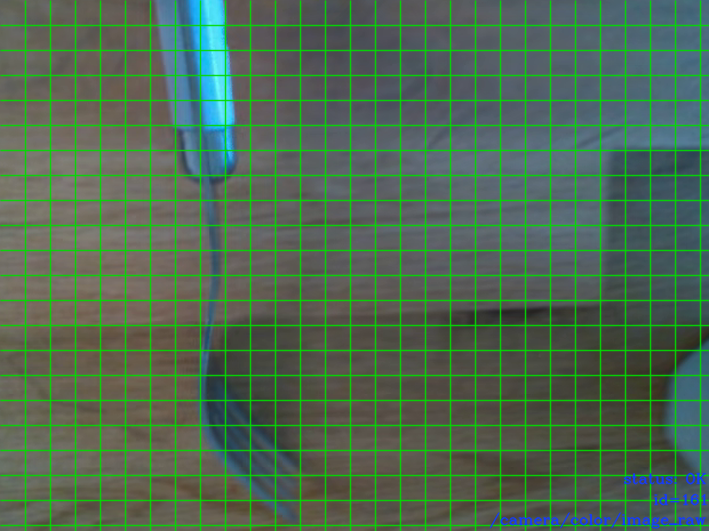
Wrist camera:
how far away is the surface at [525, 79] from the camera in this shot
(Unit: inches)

8.1 in.

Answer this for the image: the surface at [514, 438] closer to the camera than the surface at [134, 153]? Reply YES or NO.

NO.

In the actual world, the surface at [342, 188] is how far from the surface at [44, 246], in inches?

3.5 in.

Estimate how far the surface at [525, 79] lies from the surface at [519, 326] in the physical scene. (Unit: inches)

3.1 in.

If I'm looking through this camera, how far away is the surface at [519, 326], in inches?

9.0 in.

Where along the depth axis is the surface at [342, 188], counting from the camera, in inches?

8.2 in.

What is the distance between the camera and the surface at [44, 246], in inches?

8.0 in.

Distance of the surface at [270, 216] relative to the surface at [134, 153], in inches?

1.7 in.

